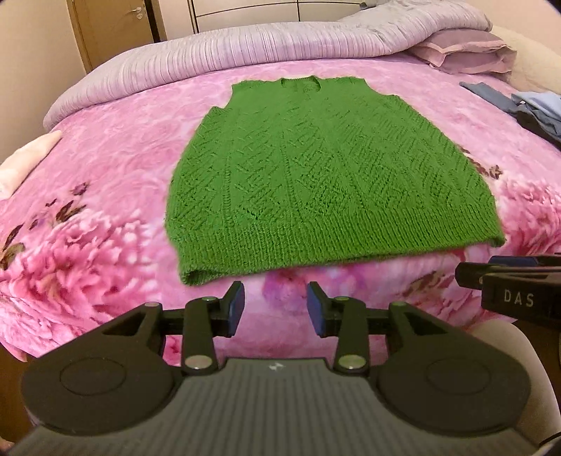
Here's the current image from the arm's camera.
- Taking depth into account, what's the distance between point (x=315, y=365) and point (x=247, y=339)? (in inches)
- Just about 6.5 inches.
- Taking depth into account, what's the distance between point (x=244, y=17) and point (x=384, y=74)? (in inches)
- Just about 67.6 inches.
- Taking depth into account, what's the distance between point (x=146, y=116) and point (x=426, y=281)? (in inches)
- Just about 26.8 inches.
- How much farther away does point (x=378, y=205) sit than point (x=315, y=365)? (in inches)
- The gap is 7.3 inches.
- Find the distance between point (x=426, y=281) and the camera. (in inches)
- Around 8.5 inches.
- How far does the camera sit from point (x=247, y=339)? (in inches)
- 8.2 inches from the camera.
